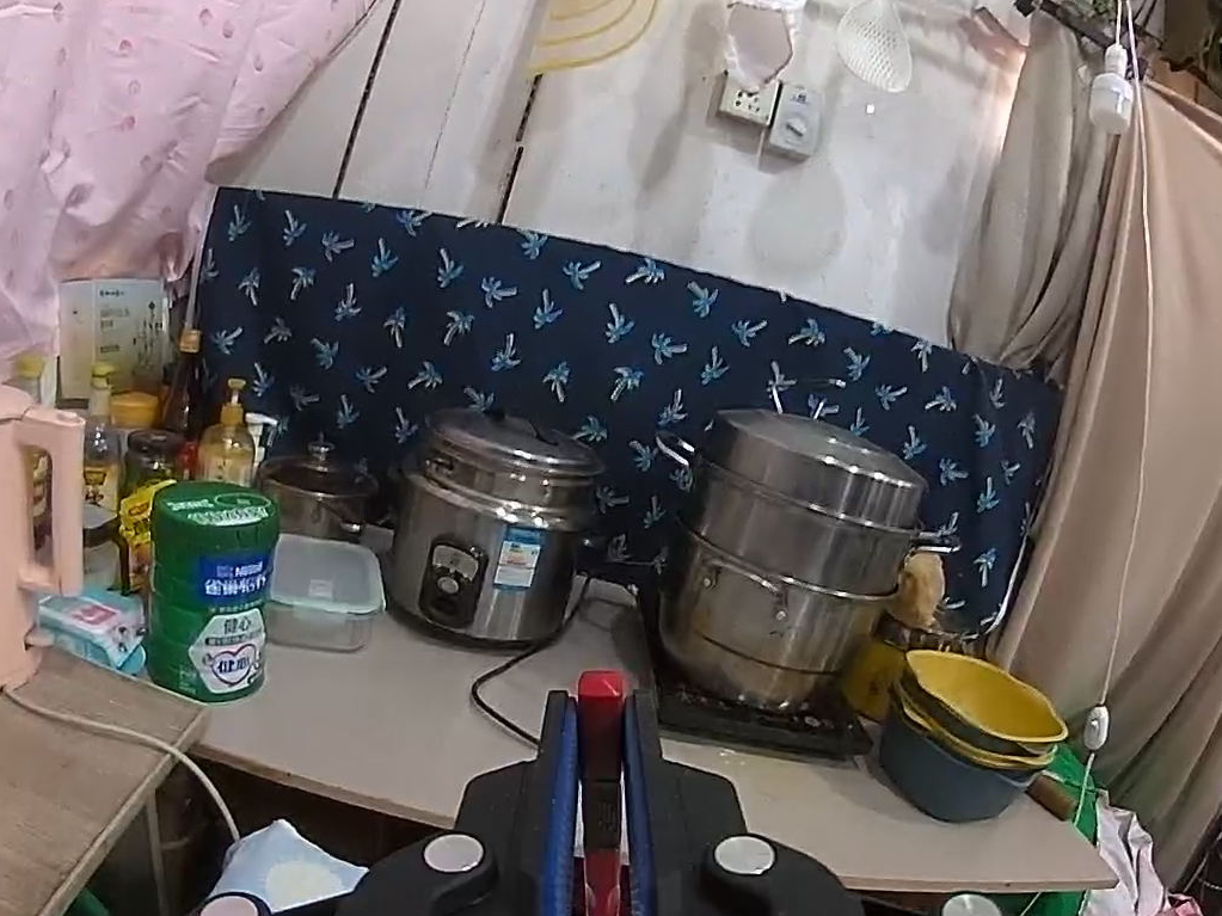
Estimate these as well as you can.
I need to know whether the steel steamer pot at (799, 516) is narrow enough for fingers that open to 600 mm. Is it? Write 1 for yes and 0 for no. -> 1
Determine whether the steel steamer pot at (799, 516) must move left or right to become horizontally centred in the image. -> Left.
